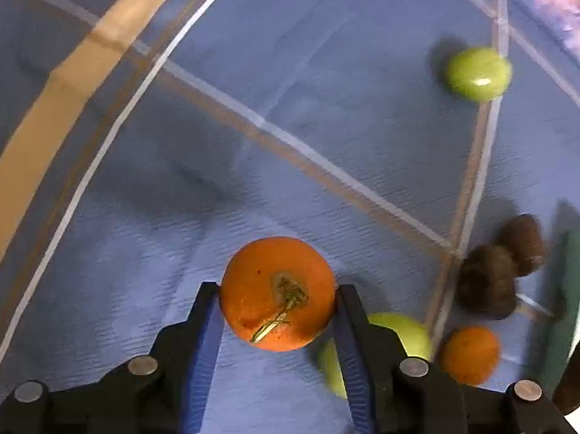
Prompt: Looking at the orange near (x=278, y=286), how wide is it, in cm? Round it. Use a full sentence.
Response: The real-world width of the orange near (x=278, y=286) is close to 3 centimetres.

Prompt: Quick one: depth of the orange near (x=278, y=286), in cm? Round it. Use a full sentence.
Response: The distance between the lens and the orange near (x=278, y=286) is 10 centimetres.

